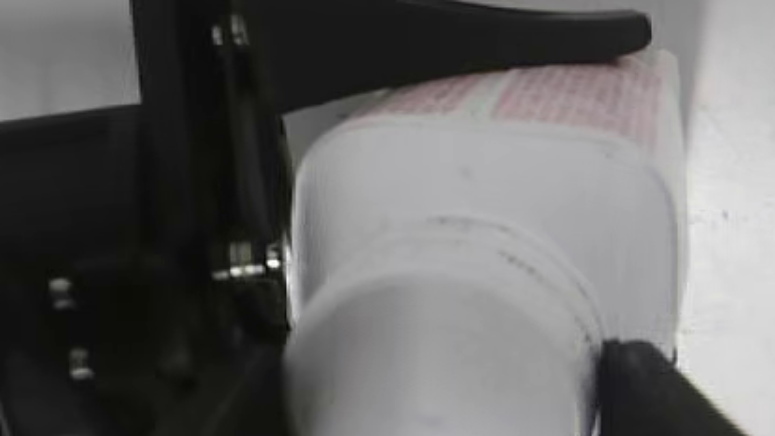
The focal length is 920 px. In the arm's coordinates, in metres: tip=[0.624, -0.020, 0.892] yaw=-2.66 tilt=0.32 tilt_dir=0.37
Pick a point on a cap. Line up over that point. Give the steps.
Cap: at (435, 408)
Going straight down, the gripper lands at: (444, 412)
Offset right in the image ~ 0.003 m
Offset up in the image ~ 0.010 m
Image right, in the arm's axes = (cos(yaw), sin(yaw)) = (cos(-2.66), sin(-2.66)) = (-0.886, -0.463)
Image up, in the arm's axes = (-sin(yaw), cos(yaw)) = (0.463, -0.886)
Move = offset right * image right + offset up * image up = 0.003 * (-0.886, -0.463) + 0.010 * (0.463, -0.886) = (0.002, -0.010) m
New position = tip + move = (0.624, -0.020) + (0.002, -0.010) = (0.626, -0.030) m
Distance to move = sqrt(0.002**2 + (-0.010)**2) = 0.010 m
Lined up to begin with (within 0.02 m)? 0.010 < 0.02, so yes
